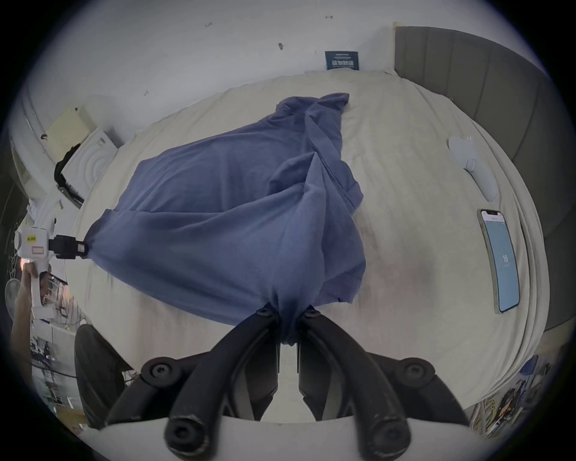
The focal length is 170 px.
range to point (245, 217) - 18 centimetres
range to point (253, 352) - 6 centimetres
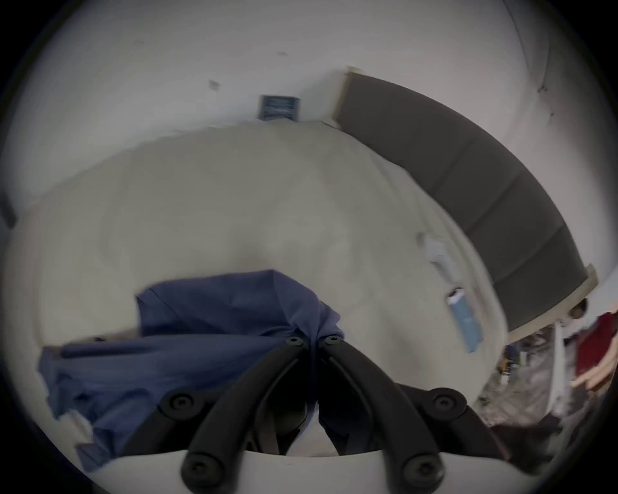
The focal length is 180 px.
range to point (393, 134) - 45 centimetres
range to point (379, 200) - 39 centimetres
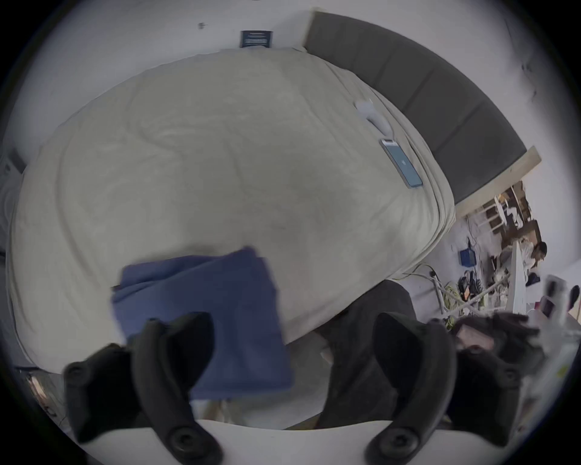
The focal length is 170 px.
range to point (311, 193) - 29 centimetres
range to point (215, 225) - 23 centimetres
